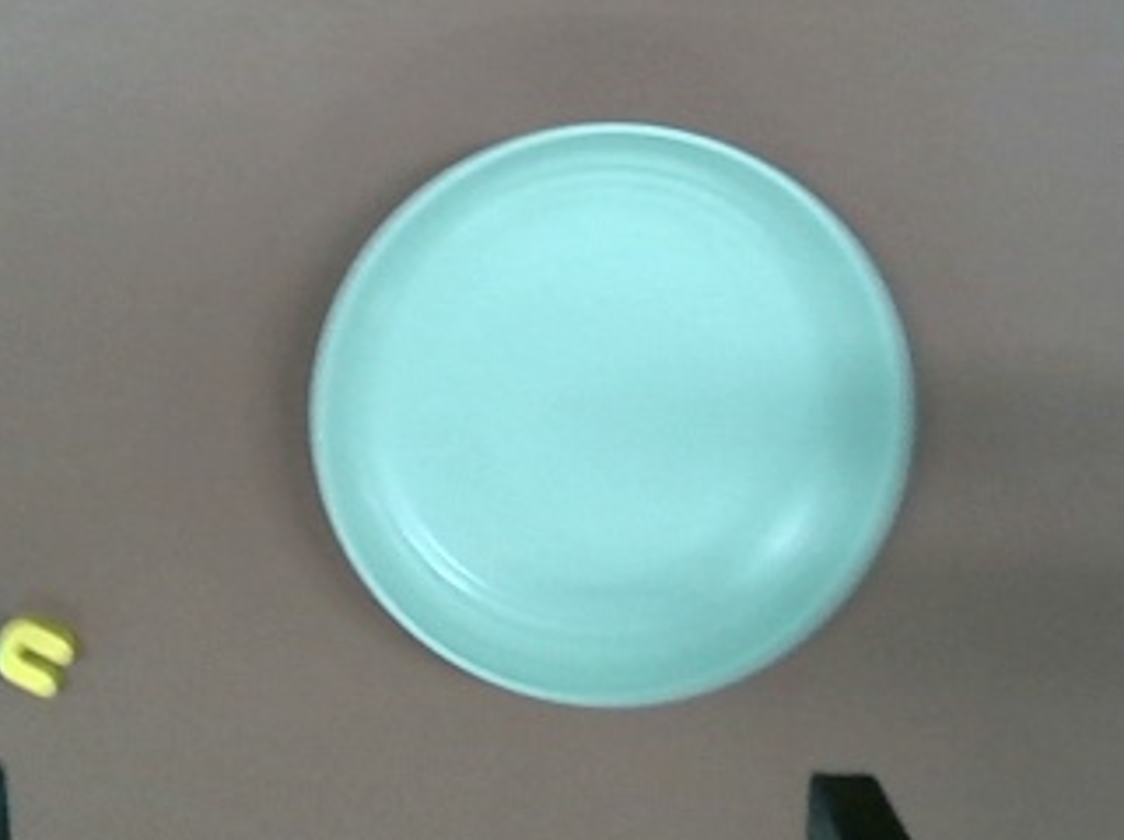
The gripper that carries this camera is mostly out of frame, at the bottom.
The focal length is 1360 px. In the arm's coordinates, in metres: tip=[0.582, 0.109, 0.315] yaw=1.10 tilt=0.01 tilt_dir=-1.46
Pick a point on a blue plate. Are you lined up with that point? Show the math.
Blue plate: at (614, 376)
Where the gripper would land: (477, 374)
Offset right in the image ≈ 0.048 m
Offset up in the image ≈ -0.001 m
Image right, in the arm's axes = (cos(yaw), sin(yaw)) = (cos(1.10), sin(1.10)) = (0.454, 0.891)
Image up, in the arm's axes = (-sin(yaw), cos(yaw)) = (-0.891, 0.454)
Move = offset right × image right + offset up × image up = 0.048 × (0.454, 0.891) + (-0.001) × (-0.891, 0.454) = (0.023, 0.042) m
Goal = tip + move = (0.582, 0.109) + (0.023, 0.042) = (0.605, 0.151) m
Distance to move = √(0.023² + 0.042²) = 0.048 m
Lined up (within 0.02 m)? 0.048 ≥ 0.02, so no
